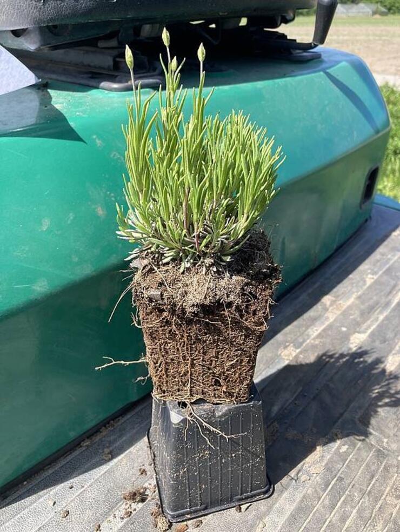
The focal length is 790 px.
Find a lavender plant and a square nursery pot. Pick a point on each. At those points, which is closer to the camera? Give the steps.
Lavender plant: pixel (191, 173), depth ~ 48.2 cm
Square nursery pot: pixel (208, 456), depth ~ 56.6 cm
Depths: 48.2 < 56.6
Closer: lavender plant
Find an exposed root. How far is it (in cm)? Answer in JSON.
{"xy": [206, 322], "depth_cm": 51.7}
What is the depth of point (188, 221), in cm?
49.5
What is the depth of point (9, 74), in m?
0.56
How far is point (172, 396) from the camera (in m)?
0.55
